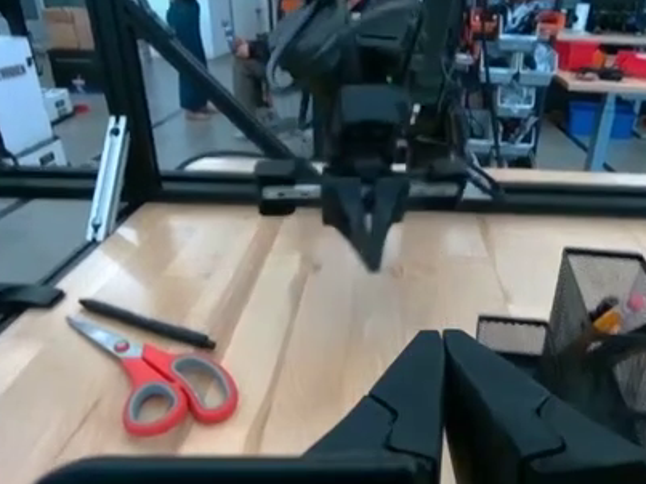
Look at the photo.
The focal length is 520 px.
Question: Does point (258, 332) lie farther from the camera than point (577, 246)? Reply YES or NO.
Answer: NO

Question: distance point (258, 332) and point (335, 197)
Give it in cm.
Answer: 12.5 cm

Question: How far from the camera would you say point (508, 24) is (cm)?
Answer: 189.5 cm

